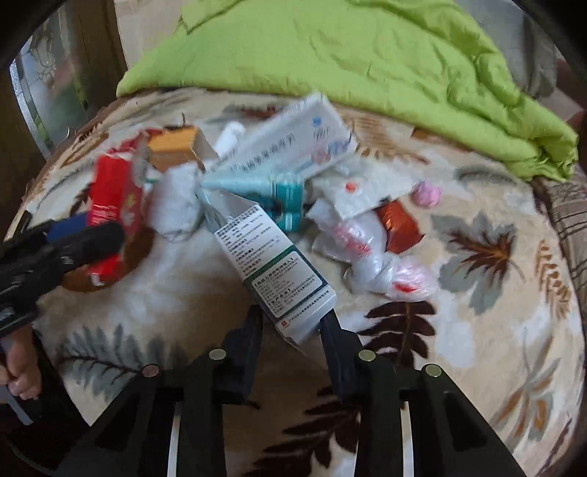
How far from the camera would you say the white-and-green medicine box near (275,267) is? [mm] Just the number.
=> 119
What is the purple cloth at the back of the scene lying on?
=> The cloth at the back is bright green, not purple, and it lies on the leaf-patterned surface.
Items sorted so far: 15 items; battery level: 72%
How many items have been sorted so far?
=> 15 items have been sorted so far.
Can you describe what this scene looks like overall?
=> A jumble of small boxes, crumpled plastic and other bits is heaped on a cream surface with a leaf pattern. A bright green cloth is bunched up along the back. Dark gripper fingers reach in from the bottom, and another dark device and part of a hand are at the left.
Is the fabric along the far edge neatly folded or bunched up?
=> It is bunched up in loose wrinkles.
